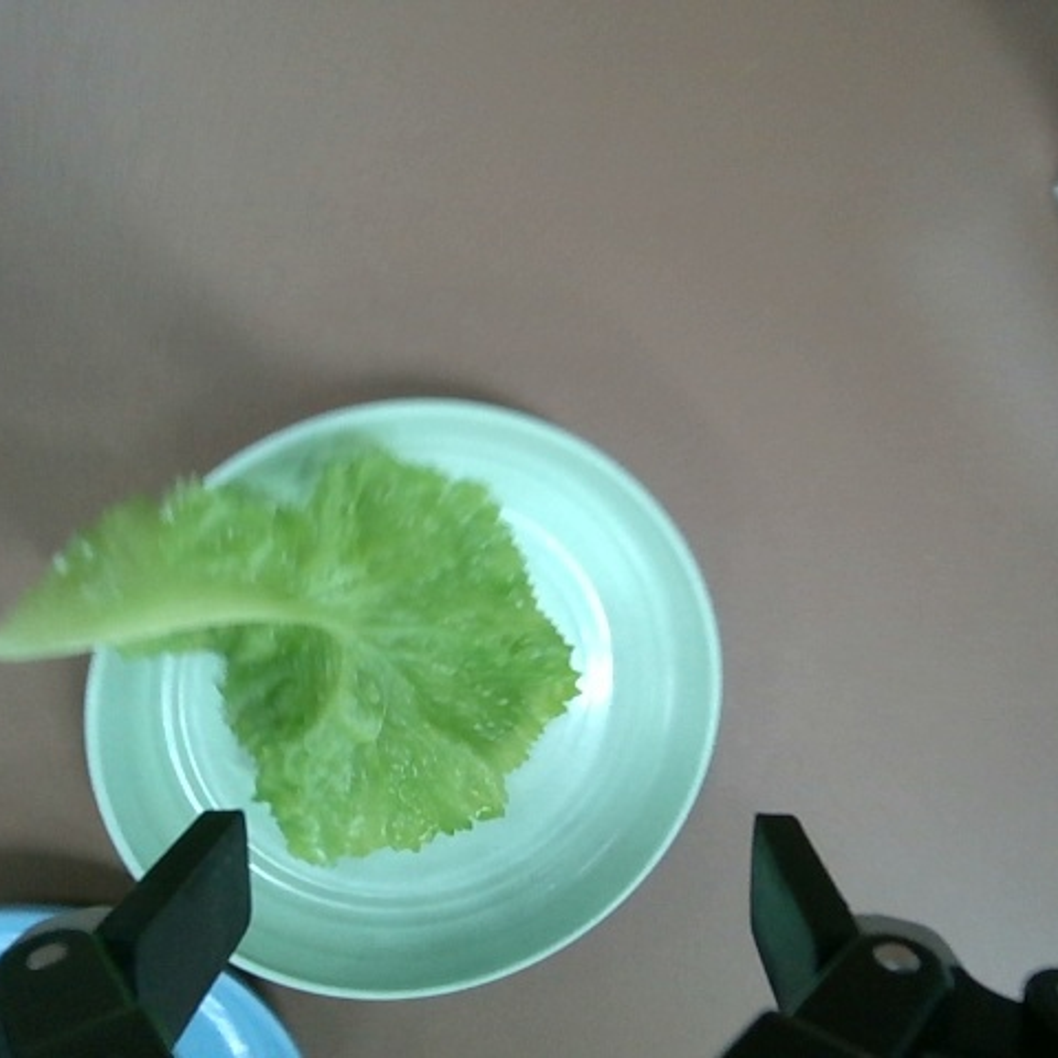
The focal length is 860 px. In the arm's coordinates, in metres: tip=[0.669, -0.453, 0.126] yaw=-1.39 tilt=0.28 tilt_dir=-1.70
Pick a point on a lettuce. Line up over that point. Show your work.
Lettuce: at (397, 671)
Spot straight below the gripper: (426, 676)
Error right in the picture ≈ -0.008 m
Error up in the picture ≈ 0.004 m
Picture right, in the arm's axes = (cos(yaw), sin(yaw)) = (cos(-1.39), sin(-1.39)) = (0.180, -0.984)
Picture up, in the arm's axes = (-sin(yaw), cos(yaw)) = (0.984, 0.180)
Move = error right * picture right + error up * picture up = -0.008 * (0.180, -0.984) + 0.004 * (0.984, 0.180) = (0.002, 0.009) m
Goal = tip + move = (0.669, -0.453) + (0.002, 0.009) = (0.671, -0.444) m
Distance to move = sqrt(0.002^2 + 0.009^2) = 0.009 m
Lined up to begin with (within 0.02 m)? 0.009 < 0.02, so yes
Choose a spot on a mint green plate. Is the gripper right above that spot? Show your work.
Mint green plate: at (461, 913)
Spot straight below the gripper: (426, 676)
Error right in the picture ≈ 0.010 m
Error up in the picture ≈ -0.090 m
Picture right, in the arm's axes = (cos(yaw), sin(yaw)) = (cos(-1.39), sin(-1.39)) = (0.180, -0.984)
Picture up, in the arm's axes = (-sin(yaw), cos(yaw)) = (0.984, 0.180)
Move = error right * picture right + error up * picture up = 0.010 * (0.180, -0.984) + (-0.090) * (0.984, 0.180) = (-0.087, -0.026) m
Goal = tip + move = (0.669, -0.453) + (-0.087, -0.026) = (0.582, -0.479) m
Distance to move = sqrt((-0.087)^2 + (-0.026)^2) = 0.091 m
Lined up (within 0.02 m)? 0.091 >= 0.02, so no
